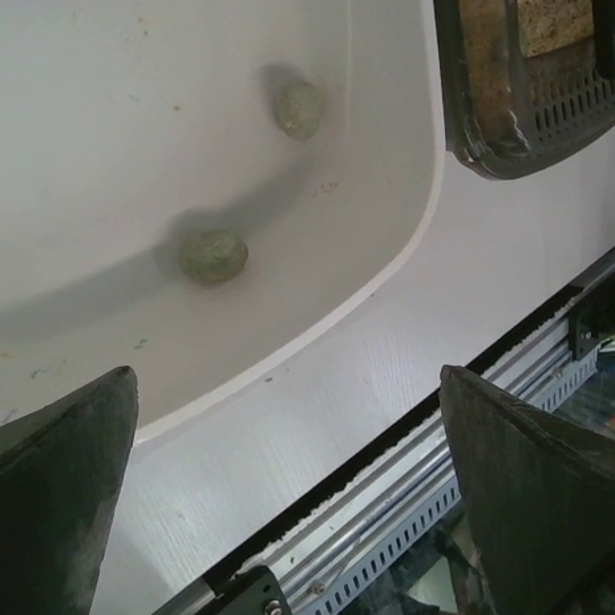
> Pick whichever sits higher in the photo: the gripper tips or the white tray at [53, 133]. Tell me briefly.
In the photo, the white tray at [53, 133] appears higher than the gripper tips.
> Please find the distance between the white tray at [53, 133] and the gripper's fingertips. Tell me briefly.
Around 17.0 cm, I'd say.
